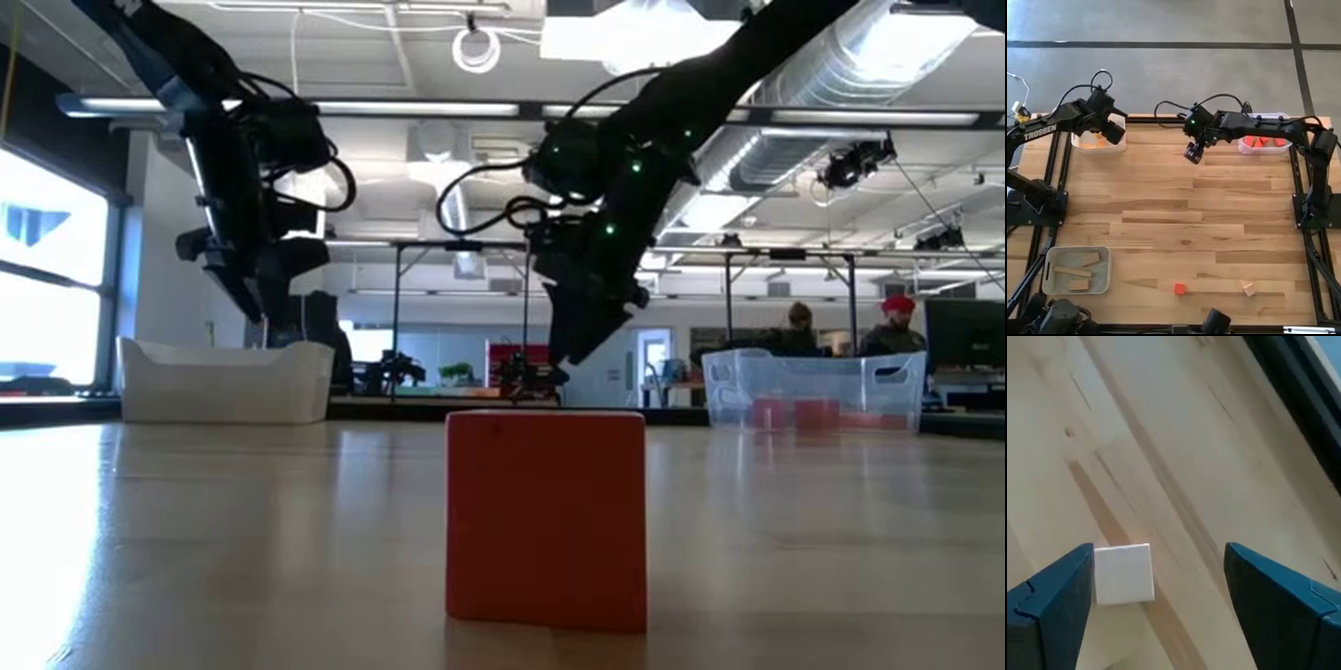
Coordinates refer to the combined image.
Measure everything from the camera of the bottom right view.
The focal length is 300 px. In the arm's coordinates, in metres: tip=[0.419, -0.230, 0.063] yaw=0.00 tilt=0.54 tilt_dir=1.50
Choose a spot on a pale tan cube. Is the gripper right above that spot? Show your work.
Pale tan cube: at (1124, 574)
Where the gripper would land: (1147, 555)
Error right in the picture ≈ -0.013 m
Error up in the picture ≈ -0.011 m
Picture right, in the arm's axes = (cos(yaw), sin(yaw)) = (cos(0.00), sin(0.00)) = (1.000, 0.000)
Picture up, in the arm's axes = (-sin(yaw), cos(yaw)) = (0.000, 1.000)
Move = error right * picture right + error up * picture up = -0.013 * (1.000, 0.000) + (-0.011) * (0.000, 1.000) = (-0.013, -0.011) m
New position = tip + move = (0.419, -0.230) + (-0.013, -0.011) = (0.406, -0.241) m
Distance to move = sqrt((-0.013)^2 + (-0.011)^2) = 0.017 m
Lined up (within 0.02 m)? 0.017 < 0.02, so yes
